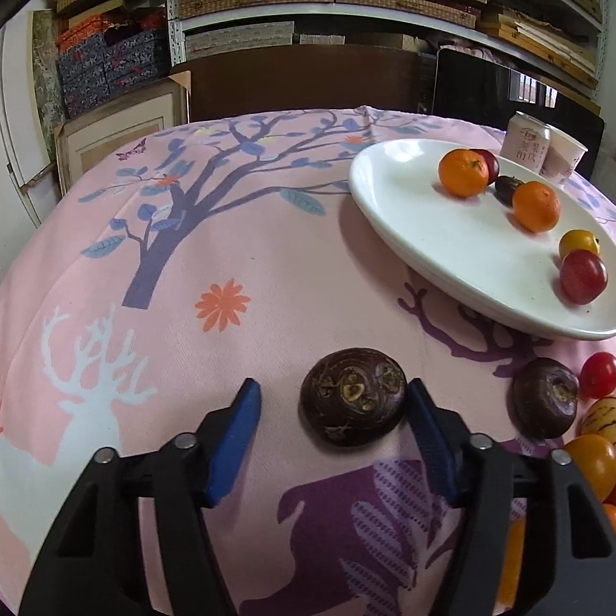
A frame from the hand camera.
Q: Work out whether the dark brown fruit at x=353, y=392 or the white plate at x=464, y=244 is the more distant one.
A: Between the dark brown fruit at x=353, y=392 and the white plate at x=464, y=244, the object deeper in the scene is the white plate.
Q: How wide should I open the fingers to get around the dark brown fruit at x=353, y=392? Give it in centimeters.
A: Measured across, the dark brown fruit at x=353, y=392 comes to 4.0 centimeters.
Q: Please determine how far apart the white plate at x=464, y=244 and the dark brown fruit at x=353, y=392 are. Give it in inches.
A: The distance separating the white plate at x=464, y=244 and the dark brown fruit at x=353, y=392 is roughly 5.6 inches.
